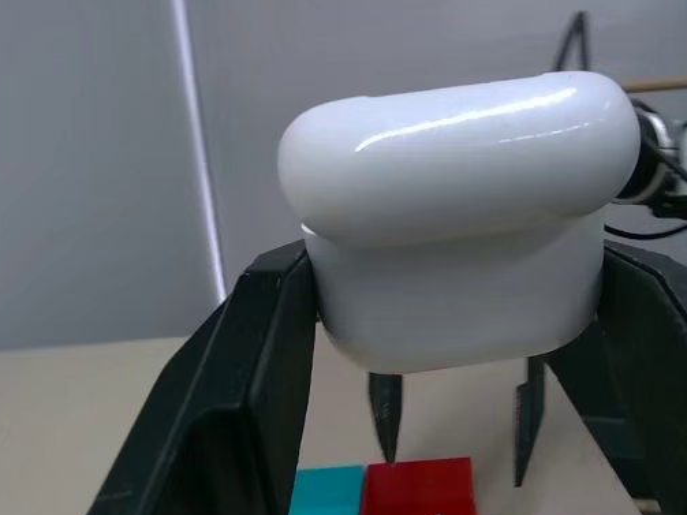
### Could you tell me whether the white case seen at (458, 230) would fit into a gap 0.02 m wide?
no

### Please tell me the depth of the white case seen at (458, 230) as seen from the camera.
8 cm

